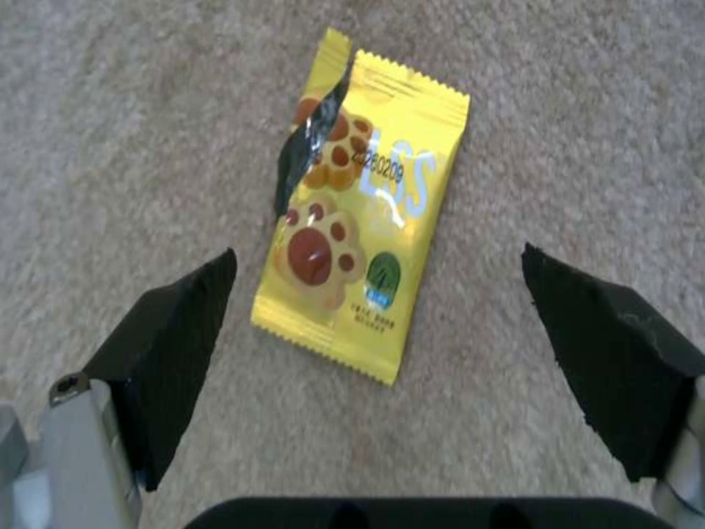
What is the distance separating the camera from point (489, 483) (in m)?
0.132

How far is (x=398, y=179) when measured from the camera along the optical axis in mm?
123

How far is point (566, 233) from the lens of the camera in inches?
4.90

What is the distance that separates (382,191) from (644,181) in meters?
0.088

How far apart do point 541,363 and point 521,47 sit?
8.2cm

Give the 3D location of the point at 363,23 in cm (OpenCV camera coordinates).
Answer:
(0.3, -6.3, 12.3)

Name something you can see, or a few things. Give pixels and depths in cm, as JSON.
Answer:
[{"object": "small yellow wrapper", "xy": [368, 212], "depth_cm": 12.4}]

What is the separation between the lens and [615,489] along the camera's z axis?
130mm

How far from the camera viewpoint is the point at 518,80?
12.1cm

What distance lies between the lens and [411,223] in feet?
0.404

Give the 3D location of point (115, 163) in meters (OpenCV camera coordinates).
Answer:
(-0.092, -0.030, 0.136)

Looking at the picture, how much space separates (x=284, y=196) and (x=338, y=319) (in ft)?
0.123

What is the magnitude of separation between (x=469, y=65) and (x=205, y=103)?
0.095 metres

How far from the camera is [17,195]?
143mm

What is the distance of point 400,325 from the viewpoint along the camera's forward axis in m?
0.126
